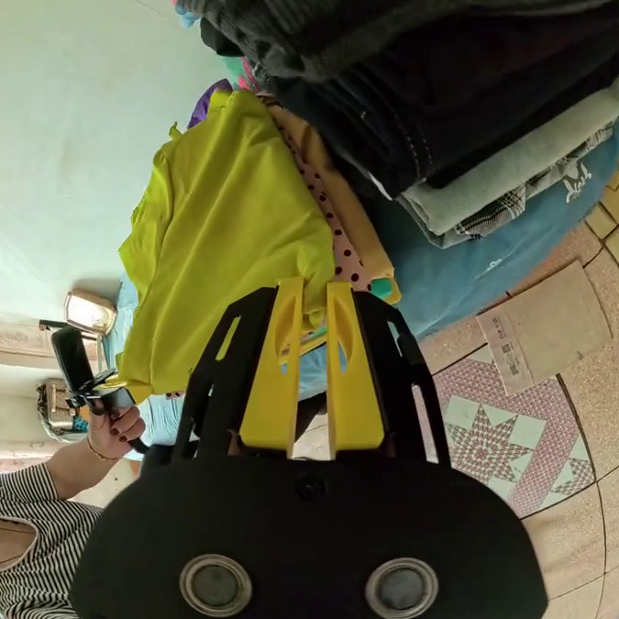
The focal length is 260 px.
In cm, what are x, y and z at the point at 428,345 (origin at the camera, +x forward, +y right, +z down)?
(90.2, 44.7, 14.0)

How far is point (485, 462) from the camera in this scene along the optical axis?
75.4 cm

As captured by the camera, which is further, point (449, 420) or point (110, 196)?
point (110, 196)

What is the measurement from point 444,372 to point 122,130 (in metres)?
1.795

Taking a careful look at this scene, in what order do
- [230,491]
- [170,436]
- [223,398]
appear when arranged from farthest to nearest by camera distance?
1. [170,436]
2. [223,398]
3. [230,491]

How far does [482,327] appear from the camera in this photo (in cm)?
80.2

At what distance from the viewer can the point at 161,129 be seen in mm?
941

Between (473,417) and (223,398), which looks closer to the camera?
(223,398)

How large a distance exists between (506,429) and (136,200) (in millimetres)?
2087

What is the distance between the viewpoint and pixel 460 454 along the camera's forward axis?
829 mm

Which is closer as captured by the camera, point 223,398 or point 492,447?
point 223,398

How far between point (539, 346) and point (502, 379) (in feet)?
0.582

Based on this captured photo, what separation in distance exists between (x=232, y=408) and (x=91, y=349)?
12.088ft

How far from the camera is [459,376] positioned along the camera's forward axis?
84.7cm

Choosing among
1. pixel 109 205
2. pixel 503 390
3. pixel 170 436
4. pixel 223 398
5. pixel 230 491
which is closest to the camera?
pixel 230 491

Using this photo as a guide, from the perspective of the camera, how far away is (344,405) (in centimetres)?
7.0

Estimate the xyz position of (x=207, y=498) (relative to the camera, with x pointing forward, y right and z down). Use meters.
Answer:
(0.044, -0.021, 0.041)

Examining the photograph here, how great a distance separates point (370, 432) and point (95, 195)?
1706 mm

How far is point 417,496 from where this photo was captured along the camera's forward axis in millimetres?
45

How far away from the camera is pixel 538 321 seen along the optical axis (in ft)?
2.167

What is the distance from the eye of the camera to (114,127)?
2.665 feet

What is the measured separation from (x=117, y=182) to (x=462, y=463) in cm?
212.7

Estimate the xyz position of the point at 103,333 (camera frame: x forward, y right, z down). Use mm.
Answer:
(1927, -1908, 260)
